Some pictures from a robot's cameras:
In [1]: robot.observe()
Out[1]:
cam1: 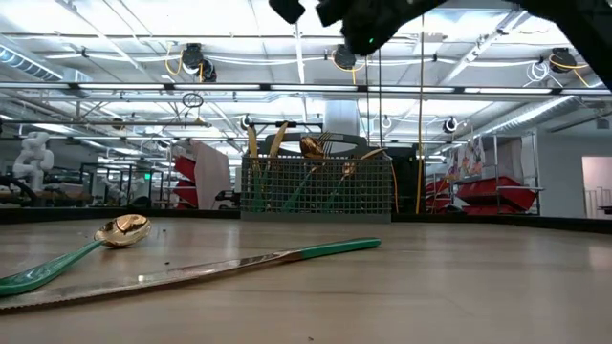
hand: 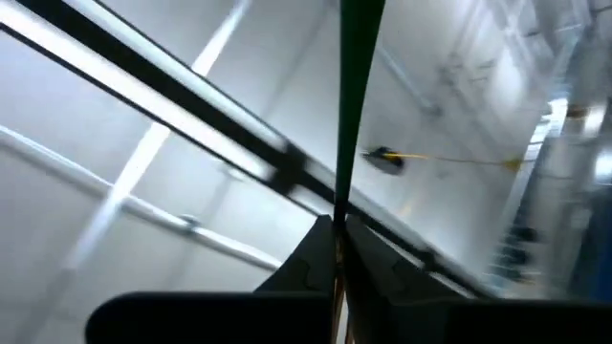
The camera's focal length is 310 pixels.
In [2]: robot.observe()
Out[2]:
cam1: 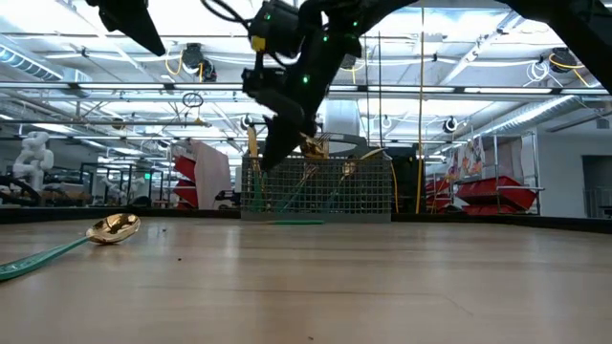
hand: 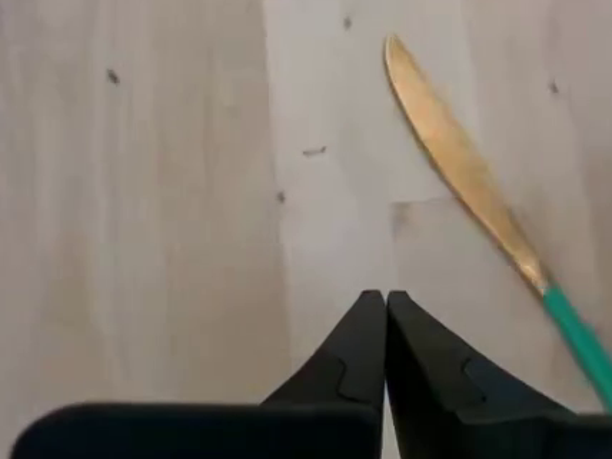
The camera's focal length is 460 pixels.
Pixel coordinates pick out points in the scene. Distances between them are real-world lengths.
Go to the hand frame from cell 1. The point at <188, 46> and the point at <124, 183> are 0.7 m apart.
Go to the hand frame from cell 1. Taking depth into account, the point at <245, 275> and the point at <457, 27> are 2.7 m apart.
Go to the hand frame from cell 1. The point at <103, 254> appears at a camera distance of 1.3 m.
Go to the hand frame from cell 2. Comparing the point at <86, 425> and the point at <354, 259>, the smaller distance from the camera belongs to the point at <86, 425>.
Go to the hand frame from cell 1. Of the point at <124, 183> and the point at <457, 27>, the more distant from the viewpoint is the point at <457, 27>.
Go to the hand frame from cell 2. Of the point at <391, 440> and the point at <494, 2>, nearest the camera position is the point at <391, 440>.
